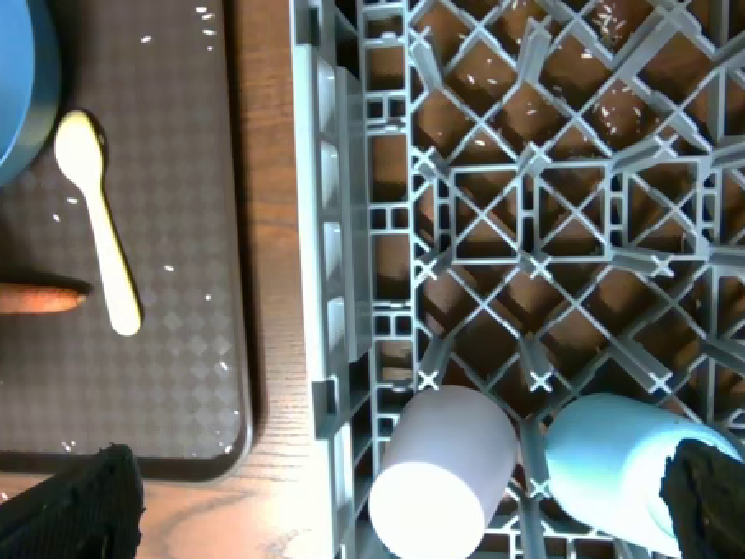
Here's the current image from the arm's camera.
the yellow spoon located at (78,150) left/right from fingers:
Left by 8.7 inches
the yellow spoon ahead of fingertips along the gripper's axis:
11.9 inches
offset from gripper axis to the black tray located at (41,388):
Left by 10.7 inches, then down by 6.5 inches
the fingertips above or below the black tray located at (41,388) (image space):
Below
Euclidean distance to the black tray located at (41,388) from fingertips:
16.2 inches
